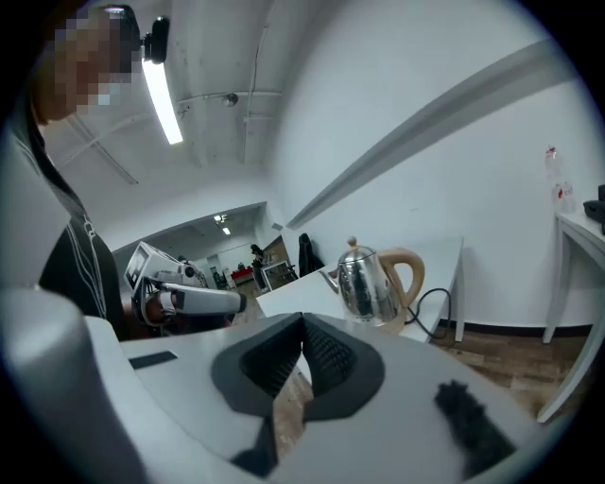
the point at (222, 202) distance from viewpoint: 230.4 cm
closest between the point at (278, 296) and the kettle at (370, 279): the kettle at (370, 279)
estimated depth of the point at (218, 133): 182.7 cm
